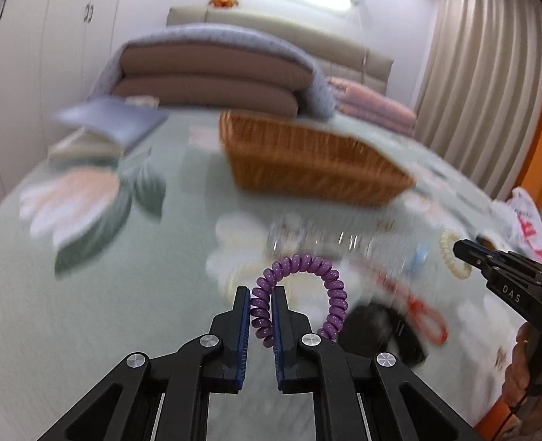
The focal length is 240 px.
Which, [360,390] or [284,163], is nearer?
[360,390]

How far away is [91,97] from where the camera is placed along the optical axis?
21.43 inches

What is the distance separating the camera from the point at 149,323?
137 mm

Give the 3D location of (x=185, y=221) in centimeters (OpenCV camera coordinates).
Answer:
(-8.5, 0.1, 22.8)

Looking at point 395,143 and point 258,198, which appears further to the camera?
point 395,143

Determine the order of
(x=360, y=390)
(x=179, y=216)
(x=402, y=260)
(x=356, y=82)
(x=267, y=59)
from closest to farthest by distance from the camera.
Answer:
1. (x=360, y=390)
2. (x=179, y=216)
3. (x=402, y=260)
4. (x=267, y=59)
5. (x=356, y=82)

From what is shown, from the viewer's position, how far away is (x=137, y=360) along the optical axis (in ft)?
0.191

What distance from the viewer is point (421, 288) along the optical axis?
0.221 m

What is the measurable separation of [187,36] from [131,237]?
2.200ft

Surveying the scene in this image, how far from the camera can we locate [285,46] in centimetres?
63.6

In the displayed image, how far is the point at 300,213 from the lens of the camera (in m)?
0.284

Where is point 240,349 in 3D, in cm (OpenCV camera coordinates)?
(-1.0, 4.3, 7.2)

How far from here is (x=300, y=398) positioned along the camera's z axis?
11.9 cm

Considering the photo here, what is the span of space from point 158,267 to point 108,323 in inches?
2.49

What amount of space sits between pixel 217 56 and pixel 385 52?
76.73 inches

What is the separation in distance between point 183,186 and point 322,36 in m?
1.893

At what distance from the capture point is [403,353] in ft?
0.467

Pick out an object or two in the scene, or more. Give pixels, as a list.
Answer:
- purple spiral coil band (306, 280)
